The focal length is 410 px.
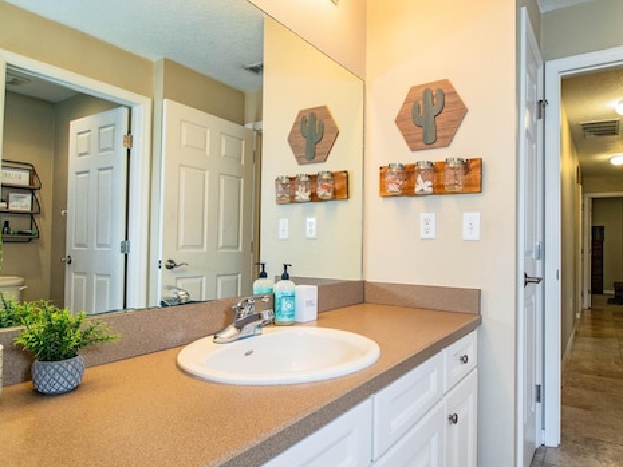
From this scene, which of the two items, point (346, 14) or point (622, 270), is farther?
point (622, 270)

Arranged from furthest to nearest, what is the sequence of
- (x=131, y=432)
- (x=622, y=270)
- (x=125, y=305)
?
(x=622, y=270) > (x=125, y=305) > (x=131, y=432)

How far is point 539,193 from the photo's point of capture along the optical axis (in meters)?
2.15

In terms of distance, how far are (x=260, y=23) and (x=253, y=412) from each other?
1.31 m

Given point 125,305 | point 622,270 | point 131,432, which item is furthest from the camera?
point 622,270

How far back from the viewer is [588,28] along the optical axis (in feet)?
6.85

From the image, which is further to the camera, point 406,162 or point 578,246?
point 578,246

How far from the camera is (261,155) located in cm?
155

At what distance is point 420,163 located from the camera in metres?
1.73

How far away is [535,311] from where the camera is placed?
201cm

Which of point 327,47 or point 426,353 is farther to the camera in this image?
point 327,47

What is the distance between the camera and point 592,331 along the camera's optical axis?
4798 mm

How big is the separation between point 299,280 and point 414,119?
2.87 feet

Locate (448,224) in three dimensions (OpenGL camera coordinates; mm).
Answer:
(588, 40, -1696)

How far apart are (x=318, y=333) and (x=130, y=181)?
695 millimetres

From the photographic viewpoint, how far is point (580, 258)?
606cm

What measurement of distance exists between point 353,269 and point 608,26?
188cm

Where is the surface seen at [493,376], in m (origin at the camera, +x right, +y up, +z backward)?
(0.74, -0.58, -1.57)

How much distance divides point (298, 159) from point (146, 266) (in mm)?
818

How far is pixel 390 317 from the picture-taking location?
155cm

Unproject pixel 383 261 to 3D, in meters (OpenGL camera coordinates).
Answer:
(0.35, -0.13, -1.89)

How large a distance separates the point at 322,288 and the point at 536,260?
121 cm

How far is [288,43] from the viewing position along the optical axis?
1619 mm
